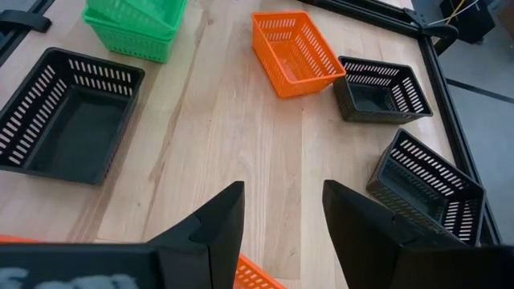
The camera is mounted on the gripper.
[request] Hey, can you tell me whether the gripper is to the left of the black basket seen at <67, 111>?
1. No 2. Yes
[reply] 1.
[request] If the fingertips moved straight toward the green basket seen at <124, 41> and could travel 0.2 meters, would they fall short of it?
1. Yes 2. No
[reply] 1.
[request] If the robot picked up the green basket seen at <124, 41> and carried it over to the black basket seen at <67, 111>, would it move up or down in the image?
1. up 2. down
[reply] 2.
